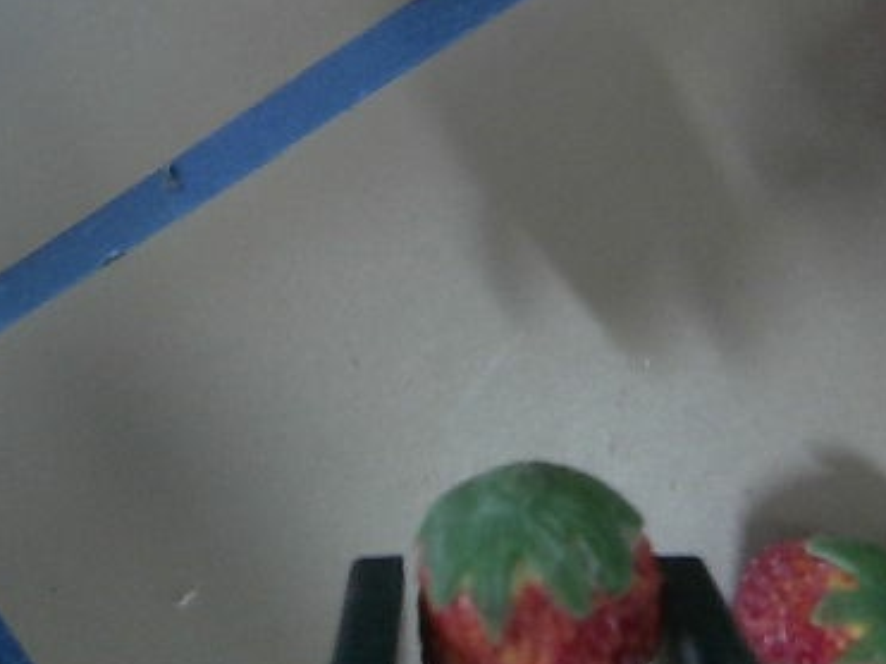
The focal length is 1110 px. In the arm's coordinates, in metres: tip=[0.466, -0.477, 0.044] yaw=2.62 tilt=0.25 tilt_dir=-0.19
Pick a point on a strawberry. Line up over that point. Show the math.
Strawberry: pixel (536, 605)
Spot straight below the gripper: (527, 625)
Error right in the image ~ 0.006 m
Error up in the image ~ 0.016 m
Image right, in the arm's axes = (cos(yaw), sin(yaw)) = (cos(2.62), sin(2.62)) = (-0.867, 0.498)
Image up, in the arm's axes = (-sin(yaw), cos(yaw)) = (-0.498, -0.867)
Move = error right * image right + error up * image up = 0.006 * (-0.867, 0.498) + 0.016 * (-0.498, -0.867) = (-0.013, -0.011) m
New position = tip + move = (0.466, -0.477) + (-0.013, -0.011) = (0.453, -0.488) m
Length of the move = sqrt((-0.013)**2 + (-0.011)**2) = 0.017 m
Lined up to begin with (within 0.02 m)? 0.017 < 0.02, so yes
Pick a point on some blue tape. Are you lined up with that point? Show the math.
Blue tape: pixel (464, 10)
Spot straight below the gripper: (527, 625)
Error right in the image ~ -0.017 m
Error up in the image ~ 0.087 m
Image right, in the arm's axes = (cos(yaw), sin(yaw)) = (cos(2.62), sin(2.62)) = (-0.867, 0.498)
Image up, in the arm's axes = (-sin(yaw), cos(yaw)) = (-0.498, -0.867)
Move = error right * image right + error up * image up = -0.017 * (-0.867, 0.498) + 0.087 * (-0.498, -0.867) = (-0.029, -0.084) m
New position = tip + move = (0.466, -0.477) + (-0.029, -0.084) = (0.437, -0.561) m
Length of the move = sqrt((-0.029)**2 + (-0.084)**2) = 0.089 m
Lined up (within 0.02 m)? 0.089 >= 0.02, so no
